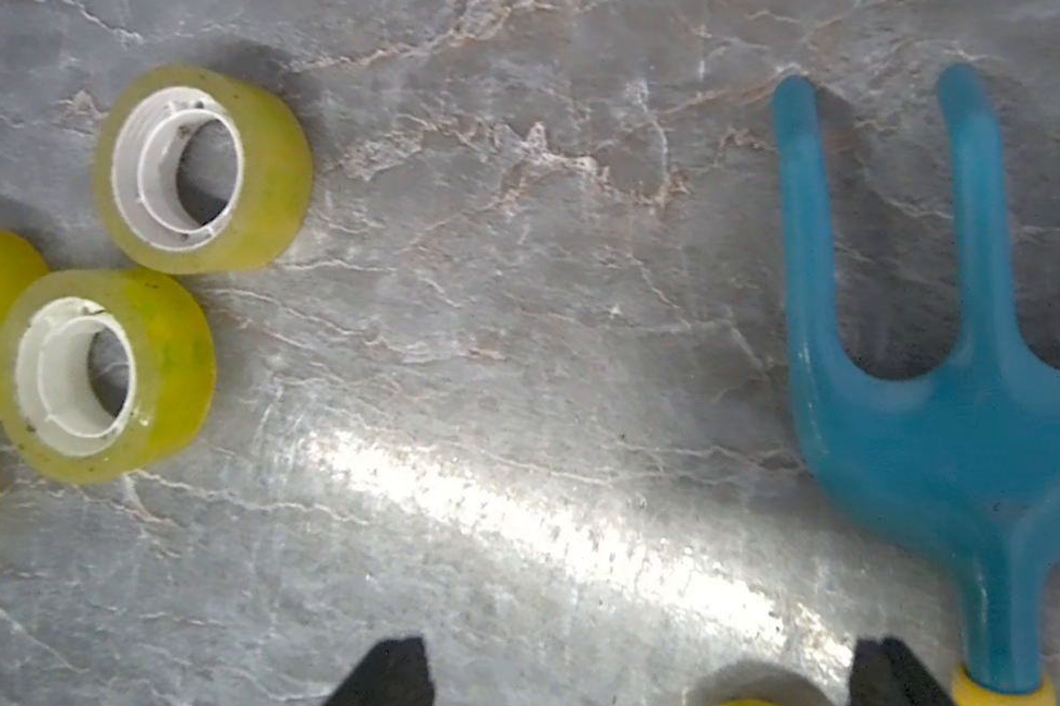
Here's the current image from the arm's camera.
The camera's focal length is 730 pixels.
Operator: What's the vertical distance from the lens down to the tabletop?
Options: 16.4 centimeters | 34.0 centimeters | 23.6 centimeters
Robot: 16.4 centimeters
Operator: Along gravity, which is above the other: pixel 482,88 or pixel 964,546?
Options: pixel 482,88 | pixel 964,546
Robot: pixel 964,546
